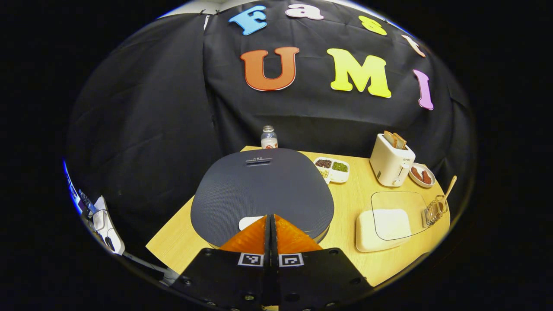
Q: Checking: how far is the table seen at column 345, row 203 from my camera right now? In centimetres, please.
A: 37cm
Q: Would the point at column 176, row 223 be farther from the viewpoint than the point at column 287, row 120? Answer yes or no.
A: no
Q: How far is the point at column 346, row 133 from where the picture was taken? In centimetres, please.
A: 66cm
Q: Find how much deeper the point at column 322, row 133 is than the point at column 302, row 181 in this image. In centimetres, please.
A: 51cm
